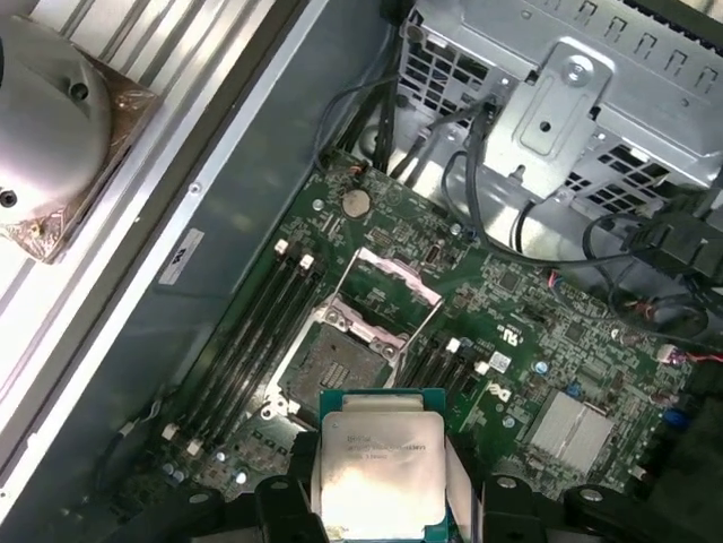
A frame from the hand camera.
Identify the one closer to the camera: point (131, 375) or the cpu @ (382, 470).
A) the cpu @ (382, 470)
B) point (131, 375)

A

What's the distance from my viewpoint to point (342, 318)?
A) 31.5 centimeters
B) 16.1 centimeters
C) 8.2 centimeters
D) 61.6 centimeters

A

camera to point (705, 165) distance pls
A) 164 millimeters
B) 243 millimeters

B

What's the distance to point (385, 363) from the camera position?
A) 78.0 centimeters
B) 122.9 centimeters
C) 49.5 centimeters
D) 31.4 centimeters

D

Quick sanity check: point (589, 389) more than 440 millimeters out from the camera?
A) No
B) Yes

A

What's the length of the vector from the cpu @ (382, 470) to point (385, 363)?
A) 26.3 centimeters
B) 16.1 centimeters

B

